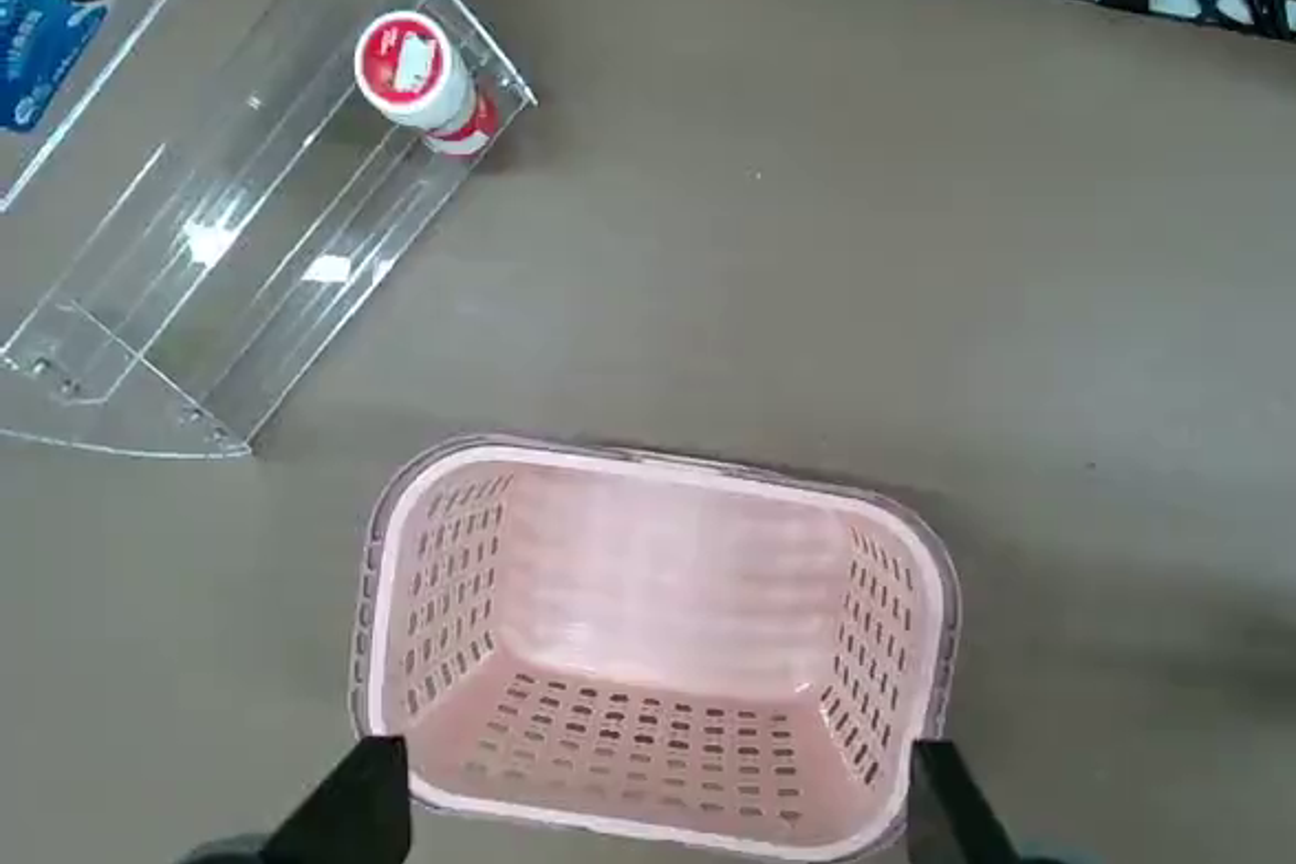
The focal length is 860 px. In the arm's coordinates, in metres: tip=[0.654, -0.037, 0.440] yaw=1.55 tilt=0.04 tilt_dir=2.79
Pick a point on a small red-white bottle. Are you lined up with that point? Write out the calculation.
Small red-white bottle: pixel (413, 76)
Spot straight below the gripper: (699, 492)
Offset right in the image ~ -0.149 m
Offset up in the image ~ 0.237 m
Image right, in the arm's axes = (cos(yaw), sin(yaw)) = (cos(1.55), sin(1.55)) = (0.021, 1.000)
Image up, in the arm's axes = (-sin(yaw), cos(yaw)) = (-1.000, 0.021)
Move = offset right * image right + offset up * image up = -0.149 * (0.021, 1.000) + 0.237 * (-1.000, 0.021) = (-0.240, -0.144) m
Target = tip + move = (0.654, -0.037) + (-0.240, -0.144) = (0.414, -0.181) m
Distance to move = sqrt((-0.240)**2 + (-0.144)**2) = 0.280 m
Lined up (within 0.02 m)? 0.280 >= 0.02, so no
